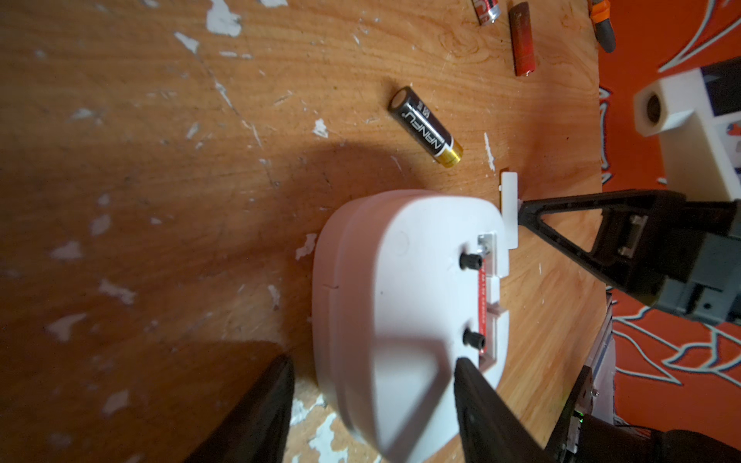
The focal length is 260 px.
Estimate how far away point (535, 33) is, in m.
0.25
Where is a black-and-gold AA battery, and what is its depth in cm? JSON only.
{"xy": [410, 111], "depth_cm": 12.2}
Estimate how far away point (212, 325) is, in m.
0.08
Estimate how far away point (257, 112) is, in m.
0.09
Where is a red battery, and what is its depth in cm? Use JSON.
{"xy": [523, 52], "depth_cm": 20.9}
